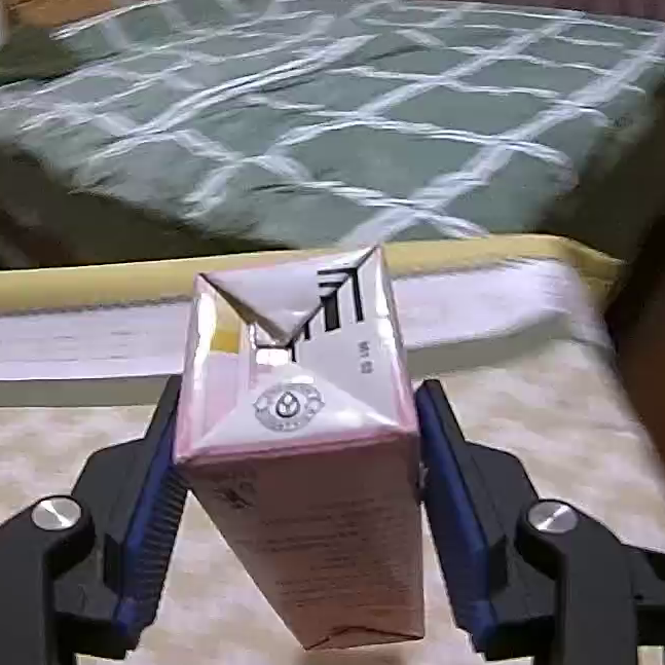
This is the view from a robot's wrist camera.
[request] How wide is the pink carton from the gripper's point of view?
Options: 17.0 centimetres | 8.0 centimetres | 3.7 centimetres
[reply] 3.7 centimetres
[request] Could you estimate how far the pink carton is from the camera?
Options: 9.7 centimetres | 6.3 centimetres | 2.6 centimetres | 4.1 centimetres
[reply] 9.7 centimetres
